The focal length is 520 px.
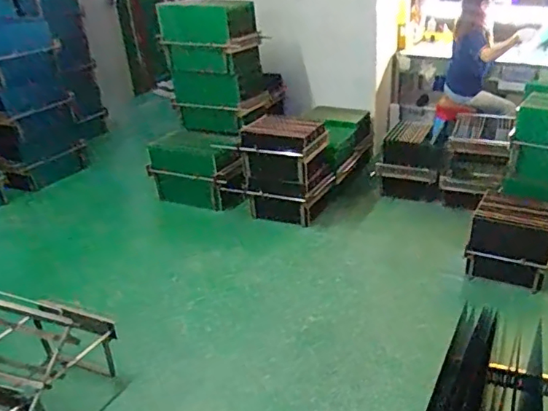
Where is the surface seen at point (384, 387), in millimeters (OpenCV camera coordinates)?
(472, 785, 2128)

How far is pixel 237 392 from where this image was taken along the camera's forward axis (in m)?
2.234

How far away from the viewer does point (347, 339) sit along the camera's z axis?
2.472m

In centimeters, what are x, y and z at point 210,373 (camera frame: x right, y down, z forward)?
(-27.5, 76.3, 235.6)

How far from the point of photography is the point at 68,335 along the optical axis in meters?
2.214

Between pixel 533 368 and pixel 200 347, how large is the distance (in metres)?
1.519

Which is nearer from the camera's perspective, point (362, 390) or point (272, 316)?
point (362, 390)

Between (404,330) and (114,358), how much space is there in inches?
53.41

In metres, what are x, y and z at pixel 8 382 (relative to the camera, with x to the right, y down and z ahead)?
(-0.944, 0.661, 2.037)

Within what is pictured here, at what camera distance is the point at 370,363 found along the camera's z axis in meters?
2.284

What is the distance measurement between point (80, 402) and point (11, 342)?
1.157ft

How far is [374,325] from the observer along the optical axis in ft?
8.382

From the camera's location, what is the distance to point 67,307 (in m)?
2.434

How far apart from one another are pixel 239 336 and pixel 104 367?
0.599m

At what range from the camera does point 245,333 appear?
8.543ft

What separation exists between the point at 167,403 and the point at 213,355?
0.319 meters

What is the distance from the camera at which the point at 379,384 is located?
7.054 ft

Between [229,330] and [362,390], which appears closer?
[362,390]

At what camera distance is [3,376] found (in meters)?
2.099

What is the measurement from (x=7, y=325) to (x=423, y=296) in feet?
6.197
